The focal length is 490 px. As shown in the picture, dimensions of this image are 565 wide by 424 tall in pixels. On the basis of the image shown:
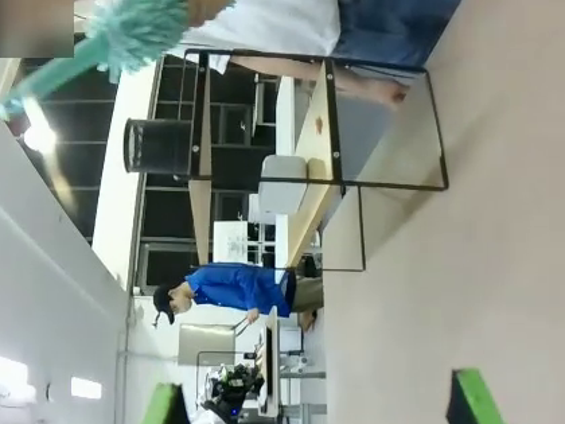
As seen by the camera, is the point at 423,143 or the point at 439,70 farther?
the point at 423,143

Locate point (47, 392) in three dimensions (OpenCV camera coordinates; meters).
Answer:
(-1.983, 1.473, 3.526)

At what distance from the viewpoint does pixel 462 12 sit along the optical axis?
0.581 metres

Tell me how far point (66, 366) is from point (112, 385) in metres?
1.805

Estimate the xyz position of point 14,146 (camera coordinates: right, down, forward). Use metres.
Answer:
(-1.898, -0.498, 3.055)

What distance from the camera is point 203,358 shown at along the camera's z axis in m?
6.366

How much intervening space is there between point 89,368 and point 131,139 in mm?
4815

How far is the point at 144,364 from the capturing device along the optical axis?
6239 mm

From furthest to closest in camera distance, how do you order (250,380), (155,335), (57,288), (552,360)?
1. (155,335)
2. (57,288)
3. (250,380)
4. (552,360)

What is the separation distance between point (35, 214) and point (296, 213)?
3278 mm

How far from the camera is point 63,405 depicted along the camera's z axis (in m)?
3.841

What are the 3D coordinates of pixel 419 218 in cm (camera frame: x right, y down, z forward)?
(21.0, 0.9, 72.6)

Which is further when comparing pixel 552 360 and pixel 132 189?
pixel 132 189

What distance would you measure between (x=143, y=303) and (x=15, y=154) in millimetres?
3994

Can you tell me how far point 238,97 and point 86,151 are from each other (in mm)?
2642

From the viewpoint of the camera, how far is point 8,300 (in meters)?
2.955

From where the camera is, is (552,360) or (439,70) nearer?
(552,360)

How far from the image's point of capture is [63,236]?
4.177 m

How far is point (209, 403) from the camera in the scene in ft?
4.060

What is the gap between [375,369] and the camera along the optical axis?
882 mm

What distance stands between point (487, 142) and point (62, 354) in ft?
14.236

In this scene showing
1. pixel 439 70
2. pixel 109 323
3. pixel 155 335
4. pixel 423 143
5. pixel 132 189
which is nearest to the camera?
pixel 439 70

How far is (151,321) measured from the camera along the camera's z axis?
258.35 inches
